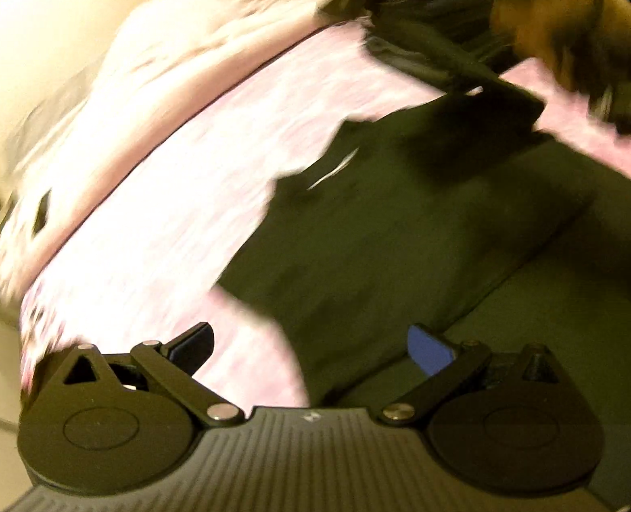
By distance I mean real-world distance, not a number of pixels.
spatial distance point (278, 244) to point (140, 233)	0.300 m
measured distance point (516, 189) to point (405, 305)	0.190 m
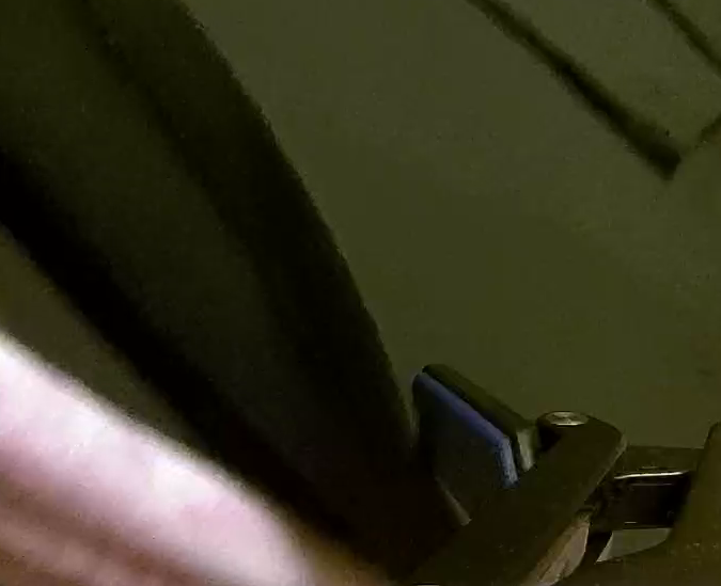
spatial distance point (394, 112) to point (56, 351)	0.140 m
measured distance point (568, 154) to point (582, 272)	0.053 m
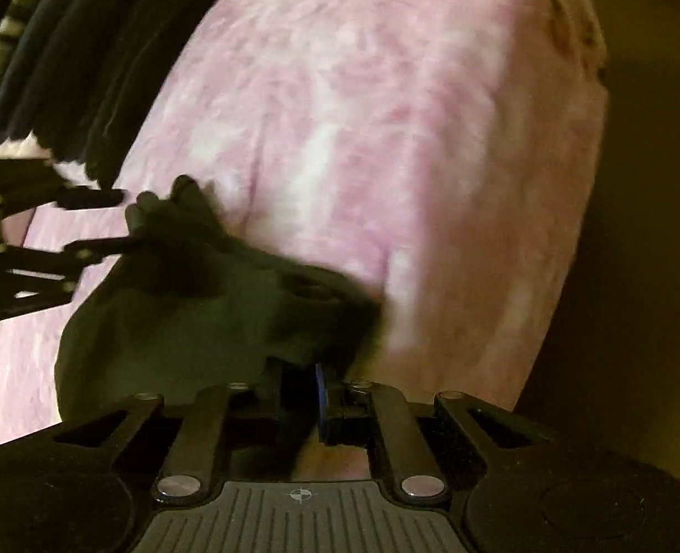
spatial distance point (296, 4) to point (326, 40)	0.090 m
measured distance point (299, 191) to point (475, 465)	0.230 m
